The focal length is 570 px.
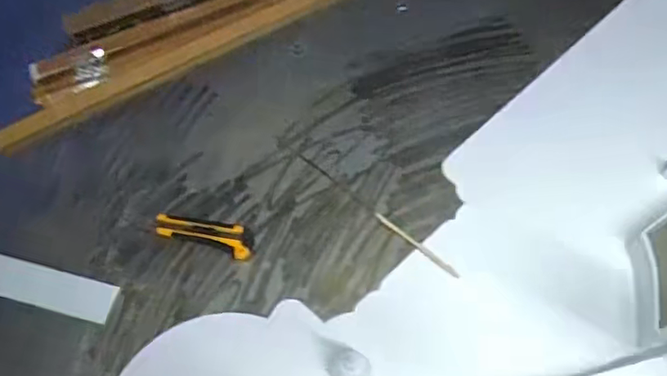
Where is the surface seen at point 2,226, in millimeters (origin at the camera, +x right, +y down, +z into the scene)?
(-487, 57, 834)

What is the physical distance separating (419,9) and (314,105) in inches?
10.16

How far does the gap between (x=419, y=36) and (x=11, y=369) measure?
0.761 metres

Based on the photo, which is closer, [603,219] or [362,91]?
[603,219]

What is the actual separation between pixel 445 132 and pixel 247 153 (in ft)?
0.967

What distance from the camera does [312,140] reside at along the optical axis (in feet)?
2.748

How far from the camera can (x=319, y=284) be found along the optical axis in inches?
29.06

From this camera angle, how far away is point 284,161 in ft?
2.699

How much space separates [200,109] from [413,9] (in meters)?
0.387

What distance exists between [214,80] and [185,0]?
175 mm

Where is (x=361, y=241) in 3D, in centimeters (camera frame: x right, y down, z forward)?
(3.8, 7.2, 76.0)

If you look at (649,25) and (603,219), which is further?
(649,25)

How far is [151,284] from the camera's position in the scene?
0.741 m

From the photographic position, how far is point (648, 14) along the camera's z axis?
3.013ft

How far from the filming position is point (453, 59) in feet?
3.017

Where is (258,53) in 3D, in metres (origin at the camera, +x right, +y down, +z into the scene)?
(-0.120, -0.215, 0.908)

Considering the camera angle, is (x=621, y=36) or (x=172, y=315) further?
(x=621, y=36)

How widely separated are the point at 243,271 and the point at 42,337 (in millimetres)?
265

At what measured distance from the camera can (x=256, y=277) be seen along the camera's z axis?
0.743 m

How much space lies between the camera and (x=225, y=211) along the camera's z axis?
79.3cm

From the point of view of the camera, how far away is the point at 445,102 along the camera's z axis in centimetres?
87.4
